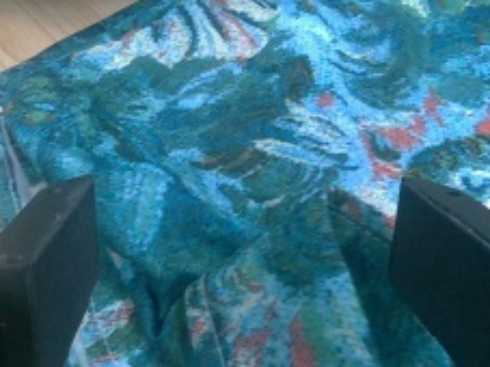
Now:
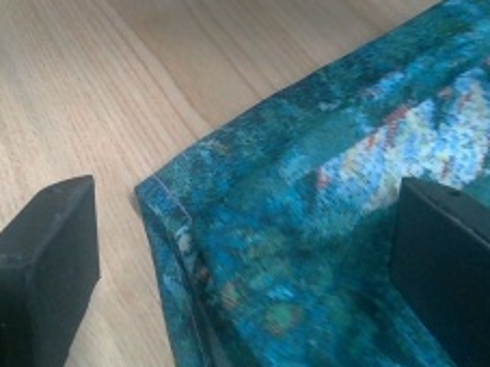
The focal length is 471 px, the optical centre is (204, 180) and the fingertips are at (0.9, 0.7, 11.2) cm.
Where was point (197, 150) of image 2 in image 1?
[15, 66]
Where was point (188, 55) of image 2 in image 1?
[6, 21]
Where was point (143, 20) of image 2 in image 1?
out of view
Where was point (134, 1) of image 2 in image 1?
out of view
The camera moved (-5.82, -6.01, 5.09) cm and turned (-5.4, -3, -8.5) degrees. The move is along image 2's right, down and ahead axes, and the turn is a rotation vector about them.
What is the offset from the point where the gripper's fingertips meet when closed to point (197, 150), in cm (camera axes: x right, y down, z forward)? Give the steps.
Same point in image 1: (15, 66)
Lens distortion: small
Corrected for the turn = (15, 66) rotated by (5.4, 3, 8.5) degrees = (60, -5)
Disparity in y = -5 - 150 = -155 px
Pixels from centre = -5 - 180 = -185 px
Depth = (focal length · move down - pixels from centre · move ahead) / disparity = (471 · (-6.01) - (-185) · 5.09) / (-155) = (-2830.71 - (-941.65)) / (-155) = -1889.06 / (-155) = 12.2 cm
Right of the camera = (x - centre x) · depth / focal length = (197 - 204) · 12.2 / 471 = -0.2 cm
Down from the camera = (y - centre y) · depth / focal length = (150 - 180) · 12.2 / 471 = -0.8 cm
Offset = (right, down, depth) - fingertips = (-0.2, -0.8, 12.2) - (0.9, 0.7, 11.2) = (-1.1, -1.5, 1.0) cm
If I closed now, would that point be between the fingertips? maybe
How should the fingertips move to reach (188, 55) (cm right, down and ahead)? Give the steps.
Same point in image 1: (6, 21)
Lens distortion: small
Corrected for the turn = (6, 21) rotated by (5.4, 3, 8.5) degrees = (56, -53)
Disparity in x = 56 - 188 = -132 px
Pixels from centre = 56 - 204 = -148 px
Depth = (focal length · move right - pixels from centre · move ahead) / disparity = (471 · (-5.82) - (-148) · 5.09) / (-132) = (-2741.22 - (-753.32)) / (-132) = -1987.9 / (-132) = 15.1 cm
Right of the camera = (x - centre x) · depth / focal length = (188 - 204) · 15.1 / 471 = -0.5 cm
Down from the camera = (y - centre y) · depth / focal length = (55 - 180) · 15.1 / 471 = -4.0 cm
Offset = (right, down, depth) - fingertips = (-0.5, -4.0, 15.1) - (0.9, 0.7, 11.2) = (-1.4, -4.7, 3.9) cm
If I closed now, would that point be between the fingertips? no
